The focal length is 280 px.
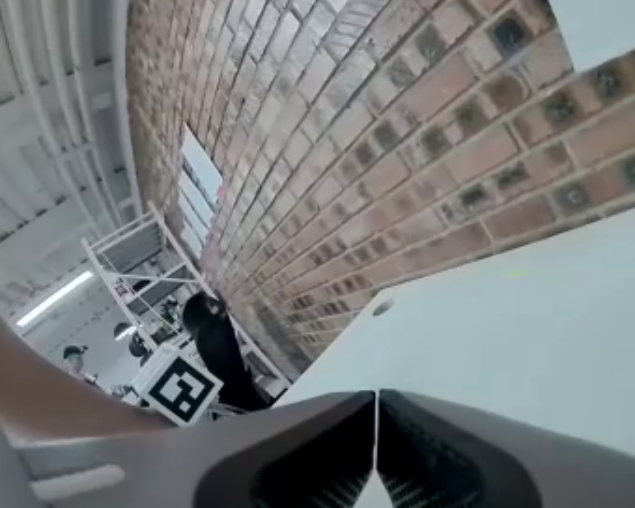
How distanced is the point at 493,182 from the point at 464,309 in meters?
0.206

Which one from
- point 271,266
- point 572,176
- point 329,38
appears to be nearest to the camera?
point 572,176

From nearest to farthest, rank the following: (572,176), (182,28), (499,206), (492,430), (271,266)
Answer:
1. (492,430)
2. (572,176)
3. (499,206)
4. (182,28)
5. (271,266)

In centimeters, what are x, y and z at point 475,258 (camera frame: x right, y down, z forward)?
(29.4, 0.9, 47.2)

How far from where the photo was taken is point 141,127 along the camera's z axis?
160.2cm

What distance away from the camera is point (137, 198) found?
9.501 feet

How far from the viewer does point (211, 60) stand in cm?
73.6

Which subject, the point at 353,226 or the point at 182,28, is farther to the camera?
the point at 182,28

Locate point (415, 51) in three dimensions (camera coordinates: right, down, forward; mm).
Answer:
(137, -312, 355)

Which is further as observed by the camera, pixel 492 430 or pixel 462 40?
pixel 462 40

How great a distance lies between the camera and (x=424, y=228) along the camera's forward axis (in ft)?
1.724

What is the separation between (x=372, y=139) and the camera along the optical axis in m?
0.502

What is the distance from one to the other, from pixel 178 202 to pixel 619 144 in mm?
1975

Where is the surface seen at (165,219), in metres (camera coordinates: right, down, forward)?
(-1.291, -0.285, 2.308)

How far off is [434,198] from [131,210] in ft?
12.613

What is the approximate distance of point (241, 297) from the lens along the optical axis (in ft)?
5.988

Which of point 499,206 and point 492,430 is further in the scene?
point 499,206

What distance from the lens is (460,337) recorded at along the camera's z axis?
31.9 centimetres

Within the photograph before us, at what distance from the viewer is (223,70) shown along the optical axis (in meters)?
0.720

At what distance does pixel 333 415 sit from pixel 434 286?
0.484 meters

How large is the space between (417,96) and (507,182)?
0.653 ft

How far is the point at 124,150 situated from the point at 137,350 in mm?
1682

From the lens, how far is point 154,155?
65.07 inches
